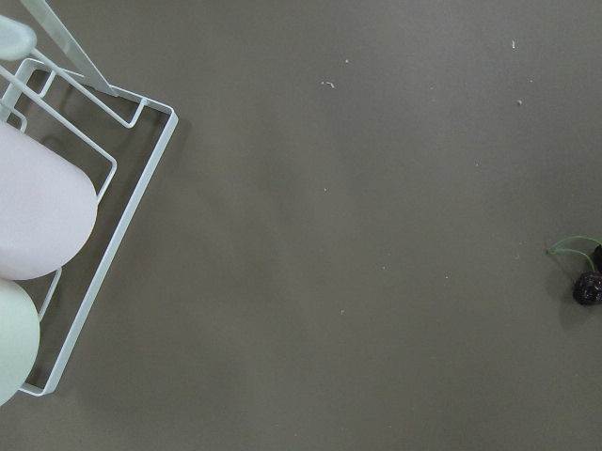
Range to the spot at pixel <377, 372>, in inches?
I'd estimate 12.4 in.
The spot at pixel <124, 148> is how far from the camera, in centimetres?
34.5 cm, roughly.
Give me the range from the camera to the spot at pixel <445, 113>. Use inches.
Maybe 14.3 in.
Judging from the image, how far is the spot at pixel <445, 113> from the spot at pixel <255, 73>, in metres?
About 0.161 m apart.
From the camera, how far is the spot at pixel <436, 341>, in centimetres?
The camera is 32.2 cm from the spot at pixel <436, 341>.
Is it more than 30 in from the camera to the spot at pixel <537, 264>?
No
